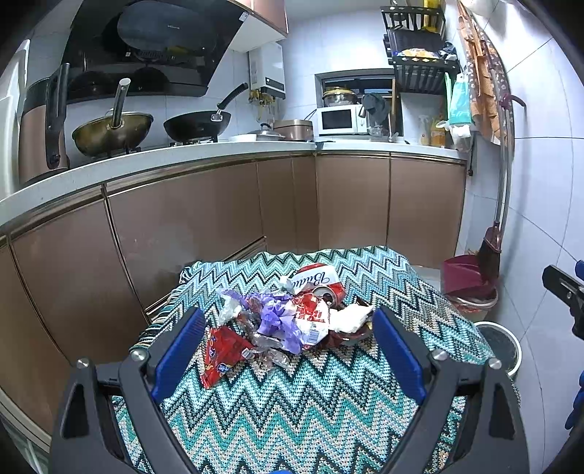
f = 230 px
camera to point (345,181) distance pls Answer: It's about 126.0 centimeters away.
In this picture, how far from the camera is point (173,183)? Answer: Somewhere near 51.3 centimeters.
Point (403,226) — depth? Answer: I'd estimate 118.7 centimeters.
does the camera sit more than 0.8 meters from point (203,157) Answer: No
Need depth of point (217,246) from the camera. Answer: Maybe 69.9 centimeters.
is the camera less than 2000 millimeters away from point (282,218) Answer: Yes
